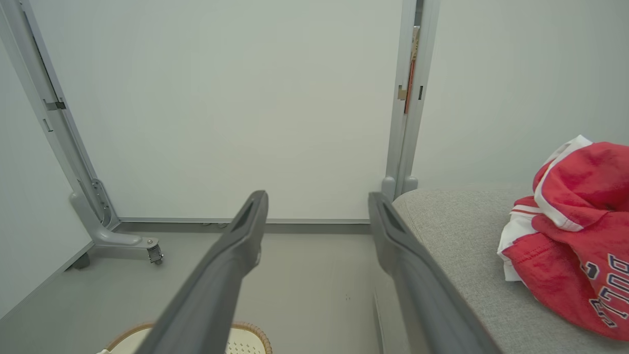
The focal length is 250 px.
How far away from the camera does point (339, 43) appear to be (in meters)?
0.626

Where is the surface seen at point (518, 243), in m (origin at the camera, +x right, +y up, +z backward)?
(0.208, -0.068, -0.254)

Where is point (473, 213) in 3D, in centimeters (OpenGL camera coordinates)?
(24.8, -5.6, -39.2)

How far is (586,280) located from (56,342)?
100.0 cm

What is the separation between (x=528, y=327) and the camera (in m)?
0.232

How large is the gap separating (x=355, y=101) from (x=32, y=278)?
37.73 inches

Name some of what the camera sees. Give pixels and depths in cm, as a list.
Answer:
- clothing [586,235]: 21.9 cm
- seat [458,235]: 35.8 cm

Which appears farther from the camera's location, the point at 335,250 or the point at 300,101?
the point at 335,250

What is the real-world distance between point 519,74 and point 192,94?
2.841ft

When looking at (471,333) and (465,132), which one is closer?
(471,333)

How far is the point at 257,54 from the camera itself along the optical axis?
2.103ft

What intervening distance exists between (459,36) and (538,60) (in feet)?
0.698

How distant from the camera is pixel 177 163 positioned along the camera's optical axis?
78.2cm

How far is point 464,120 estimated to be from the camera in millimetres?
691

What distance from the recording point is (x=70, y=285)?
71.5 cm

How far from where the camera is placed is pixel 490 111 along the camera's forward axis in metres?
0.676

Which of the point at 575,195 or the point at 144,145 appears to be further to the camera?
the point at 144,145

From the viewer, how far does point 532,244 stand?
249mm
